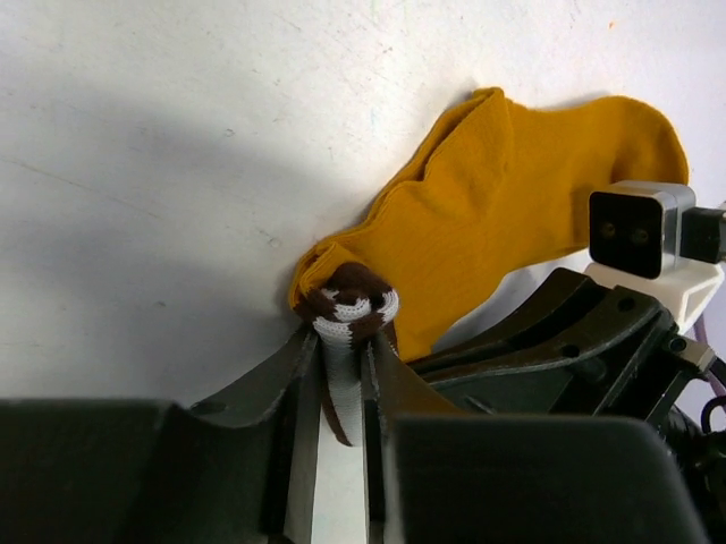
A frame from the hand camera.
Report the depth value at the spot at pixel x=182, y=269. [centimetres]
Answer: 11.8
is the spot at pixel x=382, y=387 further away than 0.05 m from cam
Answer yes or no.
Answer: yes
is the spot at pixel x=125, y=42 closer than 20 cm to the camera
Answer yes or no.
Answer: yes
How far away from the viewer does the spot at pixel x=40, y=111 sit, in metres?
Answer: 0.089
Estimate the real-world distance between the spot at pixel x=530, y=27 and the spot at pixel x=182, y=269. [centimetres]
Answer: 17.2
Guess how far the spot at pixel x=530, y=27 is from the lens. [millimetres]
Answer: 186
